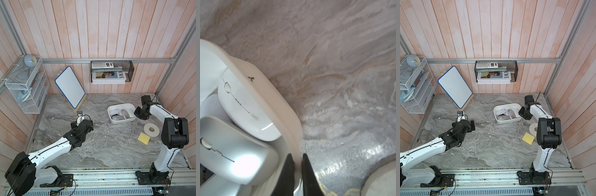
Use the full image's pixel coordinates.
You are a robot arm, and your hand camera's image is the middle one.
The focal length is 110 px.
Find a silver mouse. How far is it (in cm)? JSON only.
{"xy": [232, 149], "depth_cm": 12.1}
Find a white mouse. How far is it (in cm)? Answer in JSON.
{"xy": [246, 108], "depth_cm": 12.4}
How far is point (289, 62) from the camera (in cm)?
14.1
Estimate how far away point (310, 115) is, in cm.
14.5
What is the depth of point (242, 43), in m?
0.155
